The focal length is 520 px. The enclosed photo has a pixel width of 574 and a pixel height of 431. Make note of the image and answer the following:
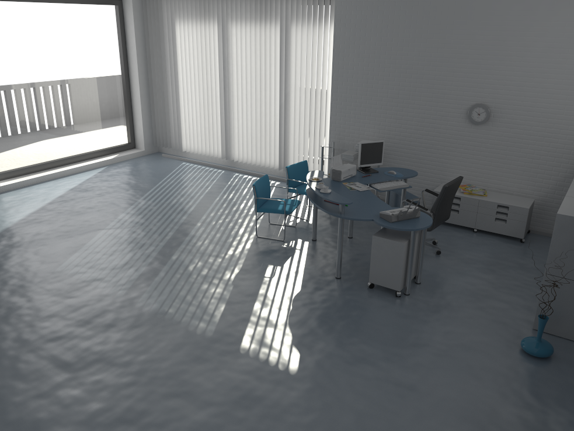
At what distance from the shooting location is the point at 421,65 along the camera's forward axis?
718 centimetres

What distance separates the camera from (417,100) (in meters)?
7.35

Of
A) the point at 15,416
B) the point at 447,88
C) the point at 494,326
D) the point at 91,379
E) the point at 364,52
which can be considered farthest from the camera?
the point at 364,52

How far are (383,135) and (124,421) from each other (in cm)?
557

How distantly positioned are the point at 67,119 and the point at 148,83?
69.6 inches

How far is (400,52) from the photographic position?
23.9 feet

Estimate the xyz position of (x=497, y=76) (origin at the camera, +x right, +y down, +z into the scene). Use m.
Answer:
(2.72, -1.79, 6.69)

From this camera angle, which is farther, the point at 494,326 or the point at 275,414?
the point at 494,326

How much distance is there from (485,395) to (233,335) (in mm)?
2135

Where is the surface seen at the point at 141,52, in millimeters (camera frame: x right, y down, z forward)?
(-2813, -3140, 9991)

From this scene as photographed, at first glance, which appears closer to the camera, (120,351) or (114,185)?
(120,351)

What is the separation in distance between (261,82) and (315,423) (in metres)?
6.41

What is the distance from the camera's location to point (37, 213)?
292 inches

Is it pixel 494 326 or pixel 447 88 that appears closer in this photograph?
pixel 494 326

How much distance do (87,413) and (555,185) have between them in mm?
6004

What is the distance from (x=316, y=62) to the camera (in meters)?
8.71

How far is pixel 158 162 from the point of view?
10083mm

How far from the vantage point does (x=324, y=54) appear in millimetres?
8039

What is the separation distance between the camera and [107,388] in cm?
396

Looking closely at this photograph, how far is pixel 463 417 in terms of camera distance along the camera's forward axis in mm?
3719

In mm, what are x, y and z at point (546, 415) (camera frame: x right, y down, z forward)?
(1879, 1447, 3746)

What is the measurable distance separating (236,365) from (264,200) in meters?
2.96

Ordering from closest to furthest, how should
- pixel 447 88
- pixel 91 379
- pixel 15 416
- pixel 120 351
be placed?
pixel 15 416 < pixel 91 379 < pixel 120 351 < pixel 447 88
